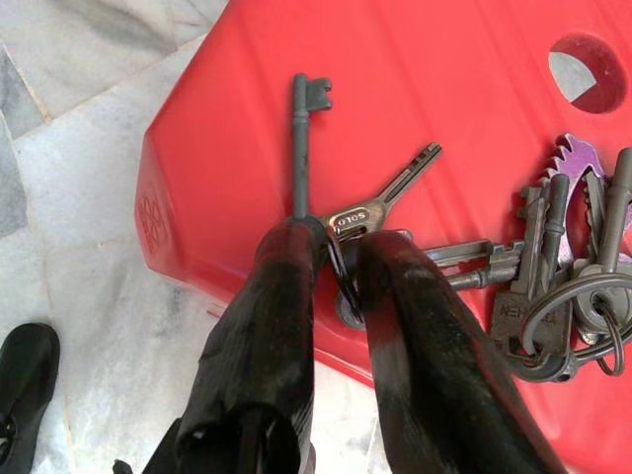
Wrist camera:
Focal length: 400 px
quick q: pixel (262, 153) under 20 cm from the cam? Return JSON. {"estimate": true}
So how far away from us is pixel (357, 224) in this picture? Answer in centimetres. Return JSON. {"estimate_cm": 13}
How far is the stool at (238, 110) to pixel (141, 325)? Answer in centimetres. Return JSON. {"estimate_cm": 48}
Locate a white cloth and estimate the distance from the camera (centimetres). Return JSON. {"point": null, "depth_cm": null}
